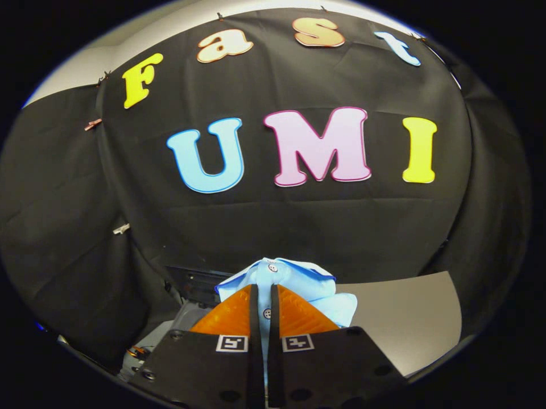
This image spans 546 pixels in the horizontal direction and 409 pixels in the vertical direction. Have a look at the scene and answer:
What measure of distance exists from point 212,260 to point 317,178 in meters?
0.725

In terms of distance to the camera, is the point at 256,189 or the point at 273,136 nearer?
the point at 273,136

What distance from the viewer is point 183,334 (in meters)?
0.060

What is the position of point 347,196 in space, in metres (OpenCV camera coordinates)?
(0.282, -0.038, 0.671)

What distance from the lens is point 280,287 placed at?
137 mm

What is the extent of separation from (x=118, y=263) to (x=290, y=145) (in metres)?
1.145

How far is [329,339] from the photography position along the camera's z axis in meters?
0.060

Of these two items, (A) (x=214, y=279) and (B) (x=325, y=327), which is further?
(A) (x=214, y=279)

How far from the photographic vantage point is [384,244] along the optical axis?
73.4 cm

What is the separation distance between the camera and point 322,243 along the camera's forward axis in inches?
31.07

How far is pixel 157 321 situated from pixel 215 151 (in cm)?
145.2

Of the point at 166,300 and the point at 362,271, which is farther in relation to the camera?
the point at 166,300

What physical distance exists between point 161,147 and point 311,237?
79.2 cm

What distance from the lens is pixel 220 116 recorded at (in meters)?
0.593

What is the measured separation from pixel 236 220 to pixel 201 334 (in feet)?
2.430

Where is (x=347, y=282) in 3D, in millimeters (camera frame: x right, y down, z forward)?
(418, 488, 886)

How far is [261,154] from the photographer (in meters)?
0.651

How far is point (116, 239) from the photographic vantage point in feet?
2.506

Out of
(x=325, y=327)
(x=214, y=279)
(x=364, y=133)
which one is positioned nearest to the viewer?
(x=325, y=327)

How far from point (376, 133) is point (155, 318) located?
1.849 meters

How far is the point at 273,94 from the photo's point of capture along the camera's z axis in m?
0.534

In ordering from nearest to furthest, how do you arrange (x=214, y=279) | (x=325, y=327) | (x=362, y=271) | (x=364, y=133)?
1. (x=325, y=327)
2. (x=214, y=279)
3. (x=364, y=133)
4. (x=362, y=271)

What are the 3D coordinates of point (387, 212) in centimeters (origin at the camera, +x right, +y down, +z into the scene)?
(46.7, 3.3, 66.2)
